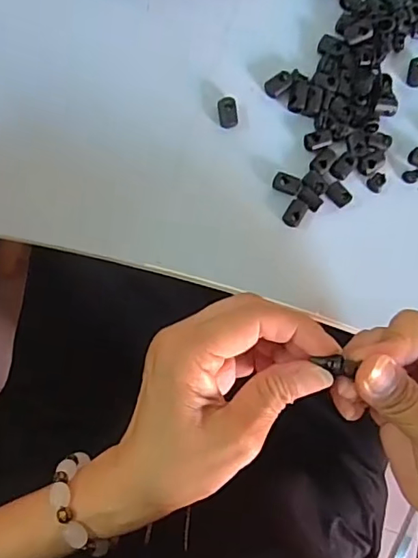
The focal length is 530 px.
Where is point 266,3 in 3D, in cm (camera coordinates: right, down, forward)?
(3.2, -15.7, 33.3)

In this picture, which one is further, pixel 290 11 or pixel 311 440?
pixel 311 440

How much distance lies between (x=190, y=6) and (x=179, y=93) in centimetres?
4.9

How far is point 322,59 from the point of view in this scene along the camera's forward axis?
33.8cm

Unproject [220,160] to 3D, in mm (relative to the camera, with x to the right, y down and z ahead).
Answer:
(6, -68, 323)

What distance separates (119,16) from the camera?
317mm

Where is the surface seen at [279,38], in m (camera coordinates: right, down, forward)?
(0.040, -0.138, 0.334)

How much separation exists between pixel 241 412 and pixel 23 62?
22.6cm

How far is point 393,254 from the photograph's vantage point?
0.346 metres

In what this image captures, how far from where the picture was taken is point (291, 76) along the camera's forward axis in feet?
1.080

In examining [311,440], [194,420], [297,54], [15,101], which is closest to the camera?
[194,420]

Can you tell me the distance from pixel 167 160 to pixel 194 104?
3.5 centimetres

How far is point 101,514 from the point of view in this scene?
0.247m

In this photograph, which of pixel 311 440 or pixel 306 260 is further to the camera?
pixel 311 440

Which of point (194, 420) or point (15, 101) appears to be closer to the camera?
point (194, 420)

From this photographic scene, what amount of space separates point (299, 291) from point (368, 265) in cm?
5.0

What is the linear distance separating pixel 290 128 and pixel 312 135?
1.4 cm

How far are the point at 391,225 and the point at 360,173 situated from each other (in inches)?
1.51

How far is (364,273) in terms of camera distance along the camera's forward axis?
0.344m

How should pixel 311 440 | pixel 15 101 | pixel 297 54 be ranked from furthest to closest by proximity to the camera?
1. pixel 311 440
2. pixel 297 54
3. pixel 15 101

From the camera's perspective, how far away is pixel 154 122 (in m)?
0.317

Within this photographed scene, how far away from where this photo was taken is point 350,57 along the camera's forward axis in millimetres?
338

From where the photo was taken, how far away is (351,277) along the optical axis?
0.340 meters
